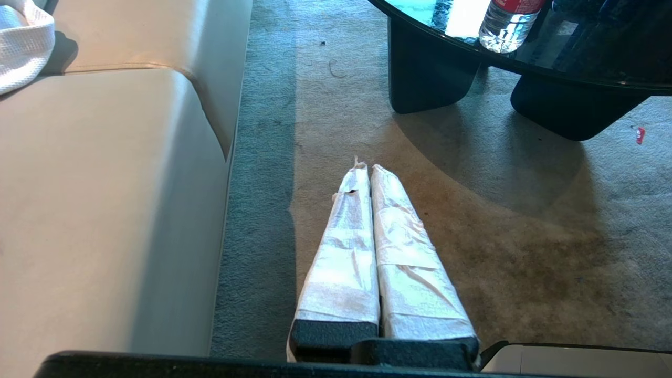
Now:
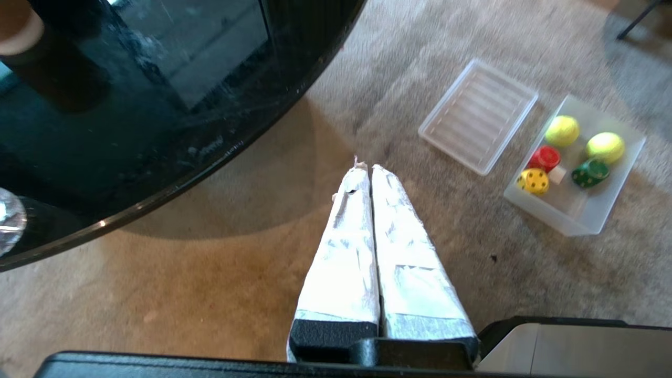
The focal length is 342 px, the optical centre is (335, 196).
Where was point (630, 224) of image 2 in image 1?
out of view
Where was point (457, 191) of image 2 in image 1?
[539, 241]
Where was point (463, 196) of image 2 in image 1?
[544, 247]
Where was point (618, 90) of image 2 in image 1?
out of view
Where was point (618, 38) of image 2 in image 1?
out of view
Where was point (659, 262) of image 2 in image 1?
out of view
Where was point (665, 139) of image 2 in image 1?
out of view
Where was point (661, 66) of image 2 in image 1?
out of view
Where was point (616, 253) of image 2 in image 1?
out of view
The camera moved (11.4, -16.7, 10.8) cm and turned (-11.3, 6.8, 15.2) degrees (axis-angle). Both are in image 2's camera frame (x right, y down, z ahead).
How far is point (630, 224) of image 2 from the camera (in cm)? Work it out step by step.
Match in image 1: out of view, so can't triangulate
Depth by eye ~ 73.4 cm
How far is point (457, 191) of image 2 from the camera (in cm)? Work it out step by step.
Match in image 1: (539, 241)
Lens distortion: small
Without the rotation = (539, 241) rotated by (11.3, -6.8, -15.2) degrees = (485, 126)
Disparity in y = 126 - 191 = -65 px
Pixels from centre = 126 - 196 = -70 px
Depth = (focal length * move down - pixels from centre * move ahead) / disparity = (342 * (-16.7) - (-70) * 10.8) / (-65) = (-5711.4 - (-756)) / (-65) = -4955.4 / (-65) = 76.2 cm
